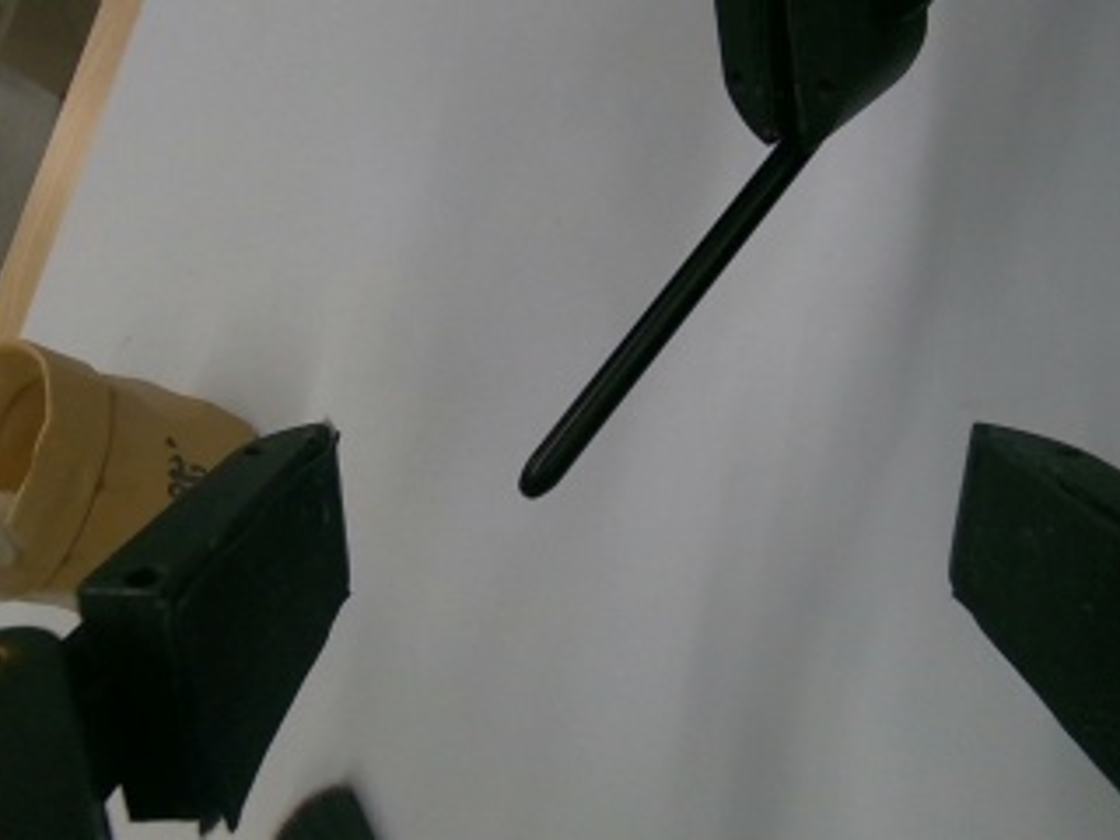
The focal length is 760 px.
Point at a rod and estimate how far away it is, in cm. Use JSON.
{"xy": [638, 348], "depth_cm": 11.7}
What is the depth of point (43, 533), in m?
0.21
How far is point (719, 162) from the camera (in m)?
0.22
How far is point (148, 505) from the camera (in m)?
0.23
